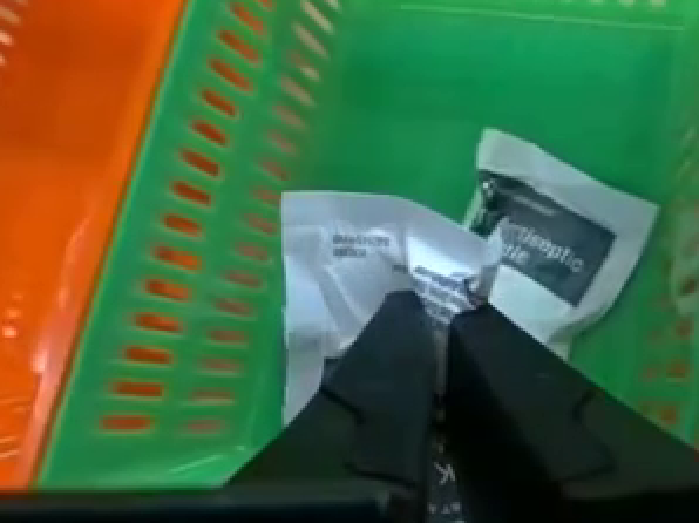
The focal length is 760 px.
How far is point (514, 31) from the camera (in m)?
0.19
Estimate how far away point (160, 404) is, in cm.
16.2
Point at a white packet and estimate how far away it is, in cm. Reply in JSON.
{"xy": [568, 226], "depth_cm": 17.0}
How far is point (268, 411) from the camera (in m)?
0.19
